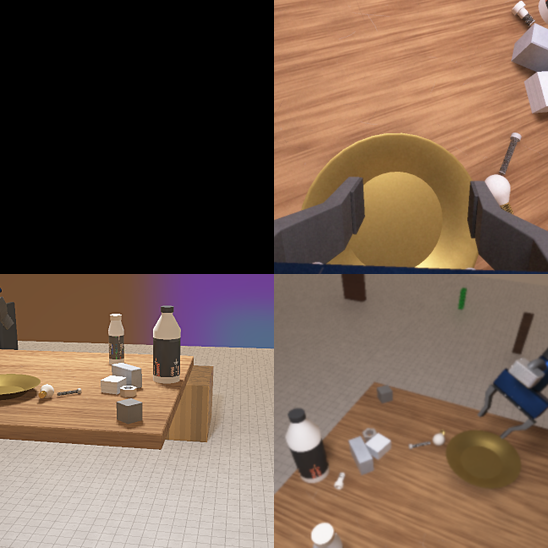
Query: How far away from the viewer does the plate at (402, 203) sit? Tell me briefly.
Result: The depth is 25.9 cm.
Query: Is point (463, 6) more in the foreground than the bulb at (500, 191)?
Result: no
Query: i need the depth for point (329, 83)
Tell me briefly.
Result: Maybe 28.0 cm.
Query: How far is the bolt at (510, 152) from me, looking through this camera? Tell me briefly.
Result: The bolt at (510, 152) sits about 28.9 cm away.
Query: 18 cm: is point (385, 17) farther than that from the camera?
Result: yes
Query: Nearer to camera: point (518, 127), or point (494, 180)? Tell me briefly.
Result: Closer: point (494, 180)
Query: How far away does point (415, 73) sit from the point where this was shot? Tell me briefly.
Result: Roughly 30.1 cm.
